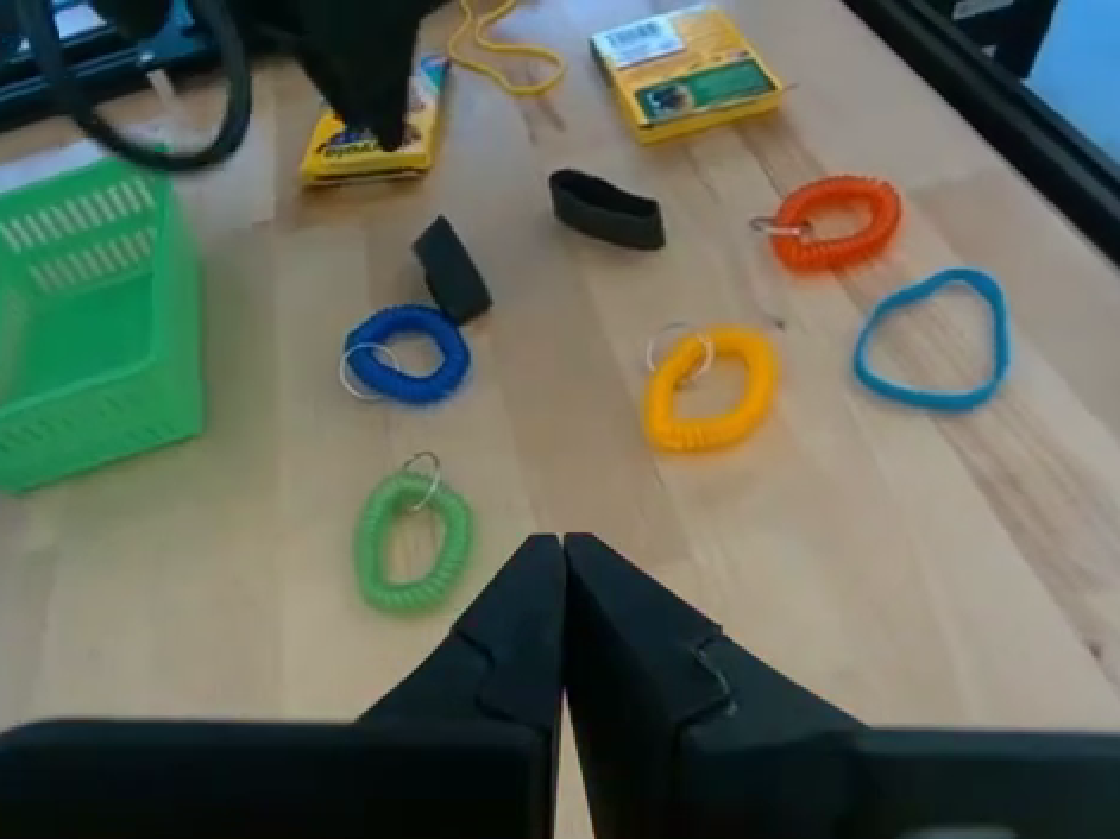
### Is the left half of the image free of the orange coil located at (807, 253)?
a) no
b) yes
b) yes

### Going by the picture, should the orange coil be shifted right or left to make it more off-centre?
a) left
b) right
b) right

